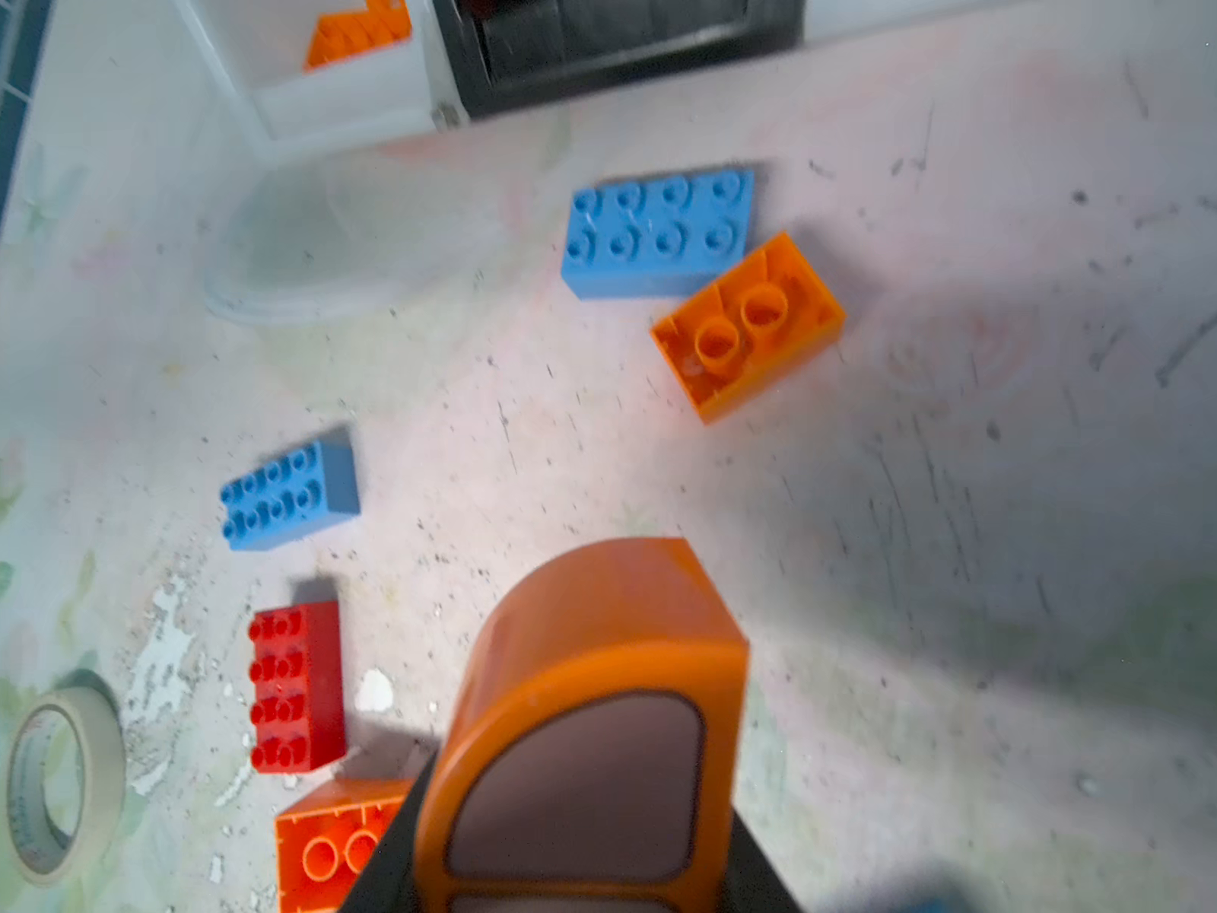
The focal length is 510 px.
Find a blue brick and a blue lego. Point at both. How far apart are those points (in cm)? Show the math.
Blue brick: pixel (654, 236), depth ≈ 17.5 cm
Blue lego: pixel (289, 499), depth ≈ 23.2 cm
Difference in the image plane ≈ 17.7 cm
Depth difference = 23.2 - 17.5 = 5.7 cm
Total distance = sqrt(difference in the image plane^2 + depth difference^2) = sqrt(17.7^2 + 5.7^2) = 18.6 cm
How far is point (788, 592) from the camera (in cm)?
16.5
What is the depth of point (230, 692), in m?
0.259
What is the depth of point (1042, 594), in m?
0.140
